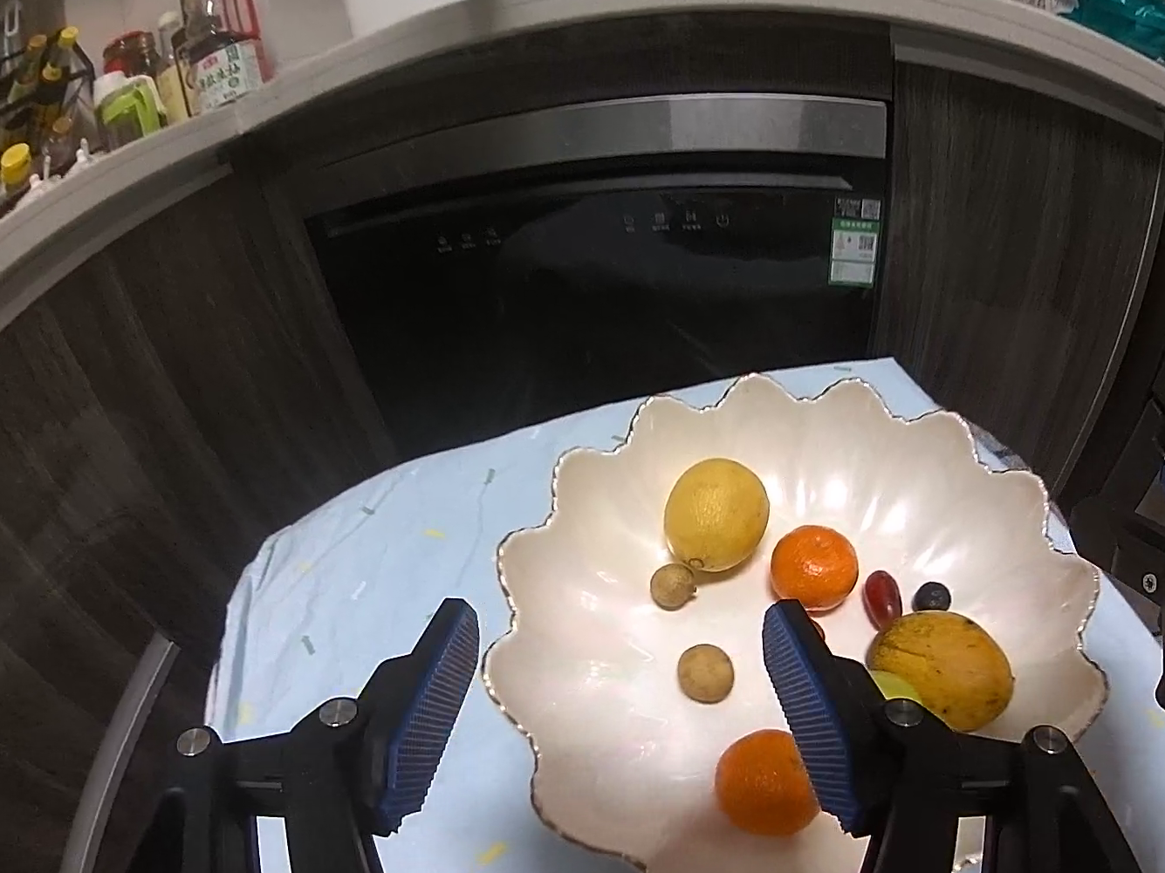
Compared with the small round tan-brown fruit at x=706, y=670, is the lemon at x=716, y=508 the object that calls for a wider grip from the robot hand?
yes
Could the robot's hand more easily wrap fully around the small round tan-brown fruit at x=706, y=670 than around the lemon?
yes
